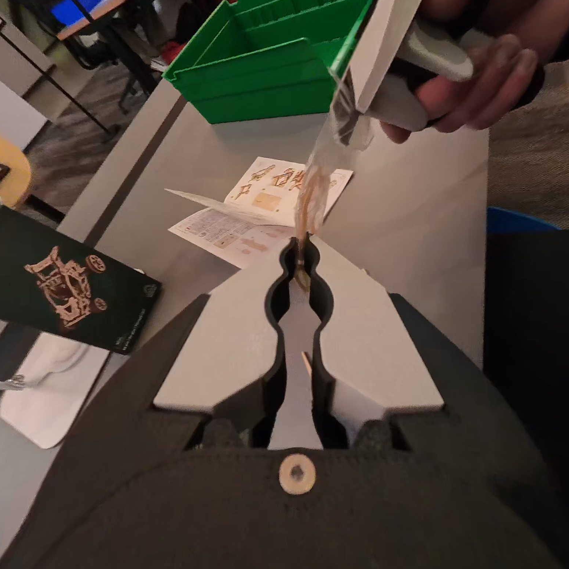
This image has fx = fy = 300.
Need depth of the surface at 200,242 from the camera. Roughly 33.2 cm.
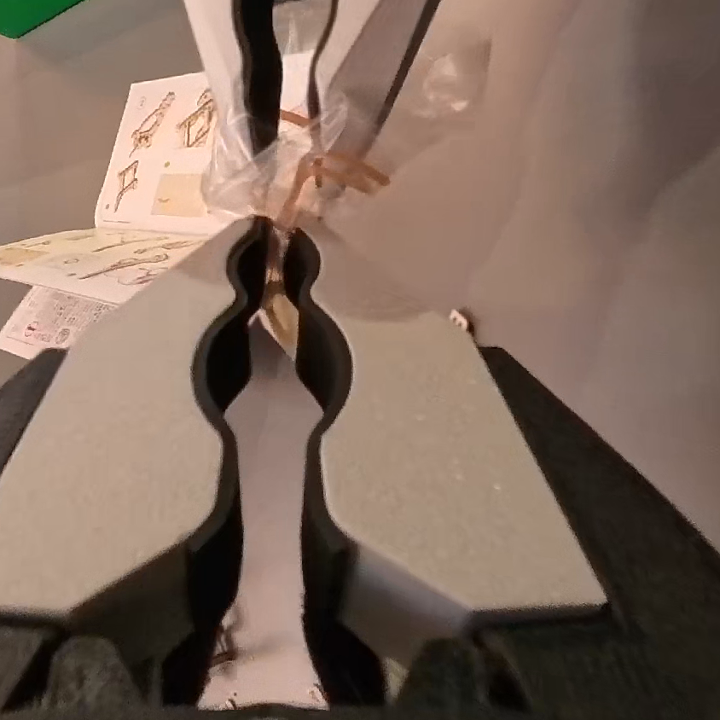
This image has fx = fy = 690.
Need depth of the surface at 490,580 from the camera. Roughly 7.0 cm.
